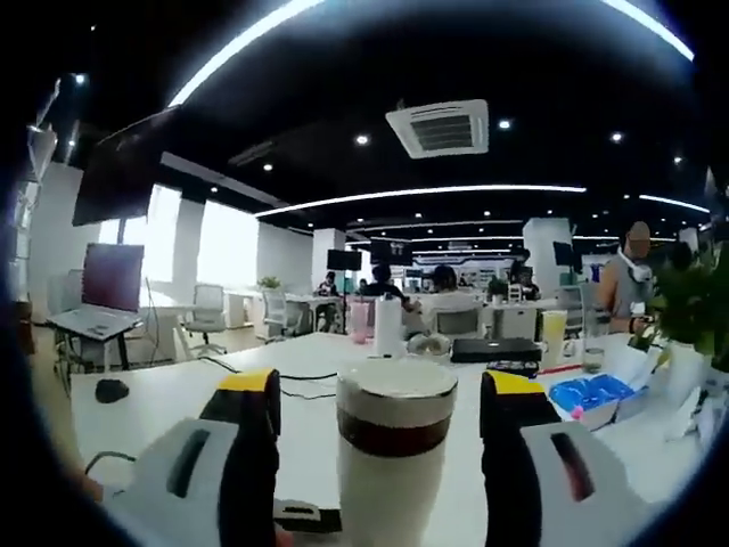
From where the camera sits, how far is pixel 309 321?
139.42 inches

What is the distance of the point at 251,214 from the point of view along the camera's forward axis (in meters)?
4.991

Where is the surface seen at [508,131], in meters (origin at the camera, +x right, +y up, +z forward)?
(1.629, 1.666, 2.315)

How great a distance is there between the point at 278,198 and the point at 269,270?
5.491 ft

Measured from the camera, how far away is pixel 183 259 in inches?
131.55

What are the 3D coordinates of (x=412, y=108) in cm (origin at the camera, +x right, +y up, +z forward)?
(34.0, 148.2, 190.3)

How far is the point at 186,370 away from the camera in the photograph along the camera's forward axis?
45.7 centimetres

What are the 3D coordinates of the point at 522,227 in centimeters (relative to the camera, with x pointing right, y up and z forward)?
(329.1, 88.2, 470.2)

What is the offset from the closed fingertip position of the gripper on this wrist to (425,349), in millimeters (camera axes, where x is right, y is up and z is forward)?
(164, -244, 696)

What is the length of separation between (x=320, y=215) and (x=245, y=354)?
5140 mm

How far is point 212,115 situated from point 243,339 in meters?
3.125

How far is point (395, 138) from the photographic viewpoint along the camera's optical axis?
2.815 m

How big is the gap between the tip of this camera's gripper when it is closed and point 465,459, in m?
0.287

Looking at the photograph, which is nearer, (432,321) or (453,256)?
(432,321)

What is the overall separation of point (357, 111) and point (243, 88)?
52.50 inches

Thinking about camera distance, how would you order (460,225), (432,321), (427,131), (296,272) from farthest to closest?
(296,272), (460,225), (427,131), (432,321)

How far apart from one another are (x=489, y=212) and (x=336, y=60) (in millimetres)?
4406

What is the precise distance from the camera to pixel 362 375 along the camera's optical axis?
10.3 centimetres

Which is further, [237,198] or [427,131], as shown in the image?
[237,198]

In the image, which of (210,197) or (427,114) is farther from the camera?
(210,197)

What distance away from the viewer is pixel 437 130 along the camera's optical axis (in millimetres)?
2184

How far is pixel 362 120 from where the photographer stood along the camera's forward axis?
8.143 feet

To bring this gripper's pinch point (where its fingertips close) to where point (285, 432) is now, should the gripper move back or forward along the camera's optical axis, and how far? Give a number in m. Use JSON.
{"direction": "forward", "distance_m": 0.190}

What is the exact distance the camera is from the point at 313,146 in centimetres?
300.7

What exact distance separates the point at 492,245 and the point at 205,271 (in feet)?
19.368

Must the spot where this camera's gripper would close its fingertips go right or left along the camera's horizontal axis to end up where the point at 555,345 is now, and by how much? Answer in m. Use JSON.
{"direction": "right", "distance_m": 0.530}

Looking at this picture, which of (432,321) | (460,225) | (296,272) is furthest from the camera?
(296,272)
